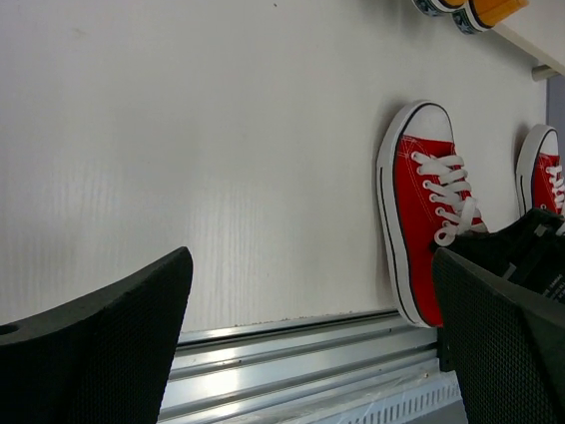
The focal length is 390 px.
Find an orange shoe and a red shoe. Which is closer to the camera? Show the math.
Orange shoe: pixel (495, 2), depth ≈ 37.8 cm
Red shoe: pixel (426, 205), depth ≈ 41.9 cm
Compare the depths: 37.8 < 41.9
Closer to the camera: orange shoe
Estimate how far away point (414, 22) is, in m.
0.478
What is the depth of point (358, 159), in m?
0.425
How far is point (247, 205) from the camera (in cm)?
34.6
